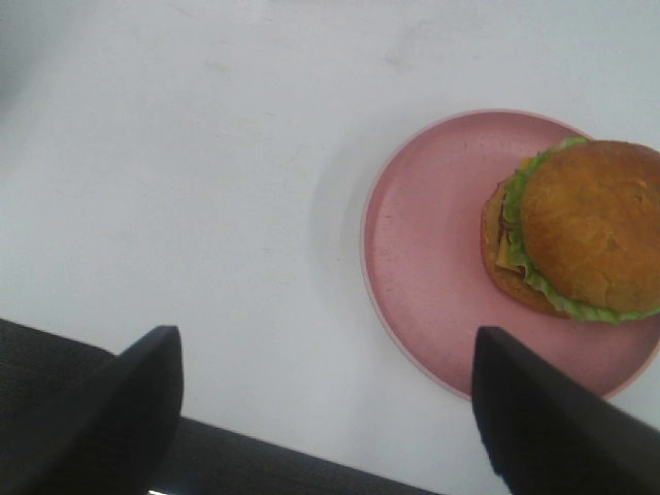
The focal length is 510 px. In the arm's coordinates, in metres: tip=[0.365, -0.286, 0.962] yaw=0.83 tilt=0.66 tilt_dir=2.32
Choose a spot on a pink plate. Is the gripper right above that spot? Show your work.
Pink plate: pixel (428, 259)
Going straight down, the gripper lands at: (301, 374)
Gap right in the picture ≈ 0.086 m
Gap up in the picture ≈ 0.076 m
Picture right, in the arm's axes = (cos(yaw), sin(yaw)) = (cos(0.83), sin(0.83)) = (0.675, 0.738)
Picture up, in the arm's axes = (-sin(yaw), cos(yaw)) = (-0.738, 0.675)
Move = gap right · picture right + gap up · picture up = 0.086 · (0.675, 0.738) + 0.076 · (-0.738, 0.675) = (0.002, 0.115) m
Target = tip + move = (0.365, -0.286) + (0.002, 0.115) = (0.367, -0.171) m
Length of the move = √(0.002² + 0.115²) = 0.115 m
Lined up (within 0.02 m)? 0.115 ≥ 0.02, so no
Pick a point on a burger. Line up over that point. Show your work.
Burger: pixel (588, 232)
Going straight down, the gripper lands at: (301, 374)
Gap right in the picture ≈ 0.145 m
Gap up in the picture ≈ 0.071 m
Picture right, in the arm's axes = (cos(yaw), sin(yaw)) = (cos(0.83), sin(0.83)) = (0.675, 0.738)
Picture up, in the arm's axes = (-sin(yaw), cos(yaw)) = (-0.738, 0.675)
Move = gap right · picture right + gap up · picture up = 0.145 · (0.675, 0.738) + 0.071 · (-0.738, 0.675) = (0.045, 0.155) m
Target = tip + move = (0.365, -0.286) + (0.045, 0.155) = (0.410, -0.131) m
Length of the move = √(0.045² + 0.155²) = 0.161 m
Lined up before moving (within 0.02 m)? 0.161 ≥ 0.02, so no
